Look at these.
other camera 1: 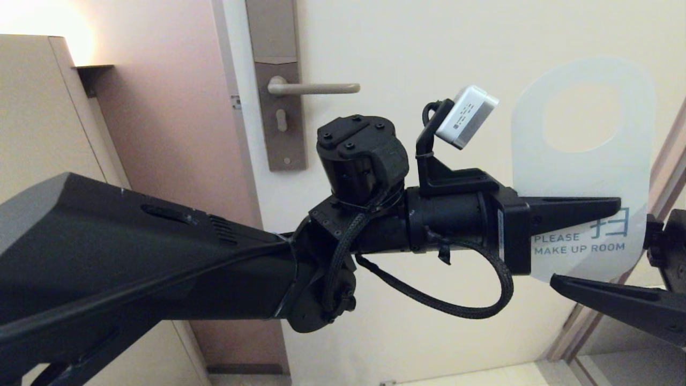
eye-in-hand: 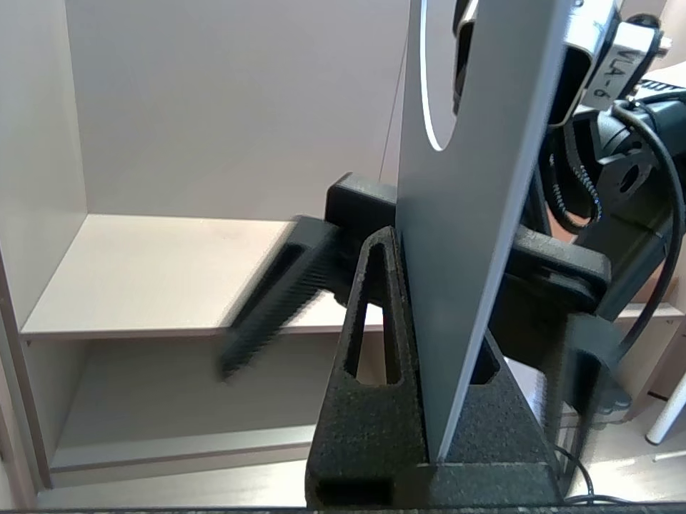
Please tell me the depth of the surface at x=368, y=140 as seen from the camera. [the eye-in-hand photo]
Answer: 1208 mm.
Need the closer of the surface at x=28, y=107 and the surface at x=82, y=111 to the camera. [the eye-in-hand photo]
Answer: The surface at x=28, y=107.
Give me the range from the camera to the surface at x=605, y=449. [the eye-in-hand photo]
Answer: 1190 mm.
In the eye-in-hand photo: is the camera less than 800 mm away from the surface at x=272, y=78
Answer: No.
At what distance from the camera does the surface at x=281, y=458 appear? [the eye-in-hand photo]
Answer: 1064 mm.
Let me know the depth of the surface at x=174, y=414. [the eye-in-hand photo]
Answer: 1061 mm.
